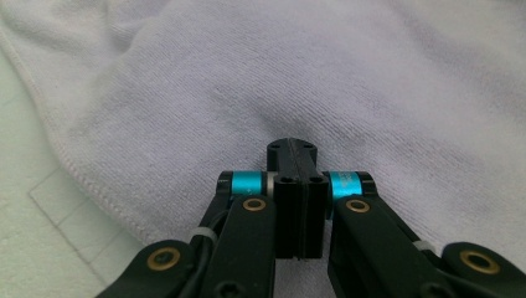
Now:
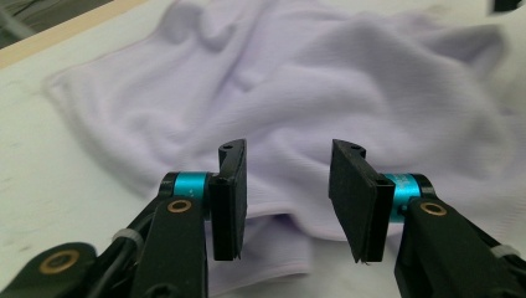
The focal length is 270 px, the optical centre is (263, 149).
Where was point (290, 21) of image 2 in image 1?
out of view
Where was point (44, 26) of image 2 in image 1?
out of view
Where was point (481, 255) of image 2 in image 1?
on the gripper
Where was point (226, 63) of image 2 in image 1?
out of view
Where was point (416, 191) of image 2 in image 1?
on the gripper
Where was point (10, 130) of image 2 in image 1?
out of view
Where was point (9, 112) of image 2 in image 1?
out of view
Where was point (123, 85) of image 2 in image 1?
out of view
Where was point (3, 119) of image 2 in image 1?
out of view
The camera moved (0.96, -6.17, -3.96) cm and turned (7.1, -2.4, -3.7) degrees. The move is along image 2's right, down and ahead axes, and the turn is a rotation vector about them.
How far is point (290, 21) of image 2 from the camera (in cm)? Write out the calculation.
Same point in image 1: out of view, so can't triangulate
Estimated depth ≈ 32.9 cm
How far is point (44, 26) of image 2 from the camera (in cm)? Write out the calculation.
Same point in image 1: out of view, so can't triangulate
Estimated depth ≈ 142.8 cm
